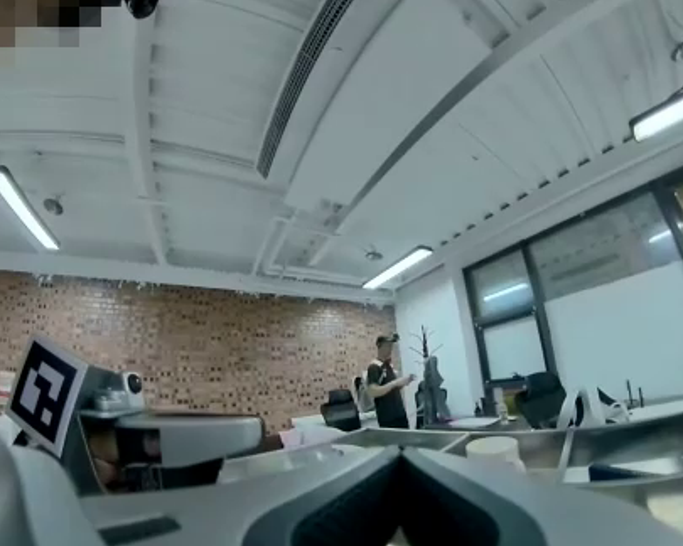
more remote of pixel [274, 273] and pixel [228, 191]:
Pixel [274, 273].
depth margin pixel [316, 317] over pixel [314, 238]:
0.59 metres.
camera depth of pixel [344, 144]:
1.57 metres.
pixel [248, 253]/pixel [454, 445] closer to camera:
Pixel [454, 445].
